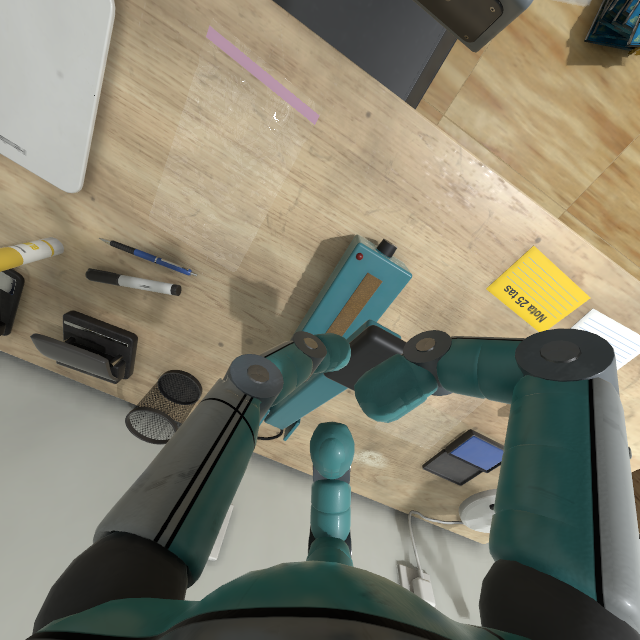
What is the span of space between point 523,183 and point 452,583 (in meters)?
1.255

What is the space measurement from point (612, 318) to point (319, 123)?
1.627ft

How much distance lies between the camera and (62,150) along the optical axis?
32.0 centimetres

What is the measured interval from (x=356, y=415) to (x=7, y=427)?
588 millimetres

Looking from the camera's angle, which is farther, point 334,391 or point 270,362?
point 334,391

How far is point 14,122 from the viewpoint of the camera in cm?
30.9

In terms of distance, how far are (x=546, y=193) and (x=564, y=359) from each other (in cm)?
132.0

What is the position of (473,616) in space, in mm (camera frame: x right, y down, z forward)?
(335, 647, 586)

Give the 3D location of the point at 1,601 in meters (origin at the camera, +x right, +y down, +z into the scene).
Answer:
(-0.378, 0.334, 0.318)

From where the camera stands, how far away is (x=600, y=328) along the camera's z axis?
1.324 feet

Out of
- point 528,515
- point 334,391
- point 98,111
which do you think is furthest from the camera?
point 98,111

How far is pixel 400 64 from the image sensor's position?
667 millimetres

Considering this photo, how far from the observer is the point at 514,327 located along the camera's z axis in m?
0.414

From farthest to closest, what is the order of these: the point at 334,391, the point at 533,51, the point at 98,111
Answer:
the point at 533,51 → the point at 98,111 → the point at 334,391

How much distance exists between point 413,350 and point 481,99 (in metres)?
1.193

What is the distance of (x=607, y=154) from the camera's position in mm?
934

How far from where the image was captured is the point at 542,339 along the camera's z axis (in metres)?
0.068

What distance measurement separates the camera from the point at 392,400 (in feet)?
0.278

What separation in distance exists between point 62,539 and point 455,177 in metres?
0.714

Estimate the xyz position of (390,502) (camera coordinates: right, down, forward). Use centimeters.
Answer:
(17.5, 45.3, 66.5)

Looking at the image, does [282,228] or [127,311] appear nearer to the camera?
[282,228]

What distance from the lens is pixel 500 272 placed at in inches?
14.76

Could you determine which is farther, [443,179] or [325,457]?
[443,179]
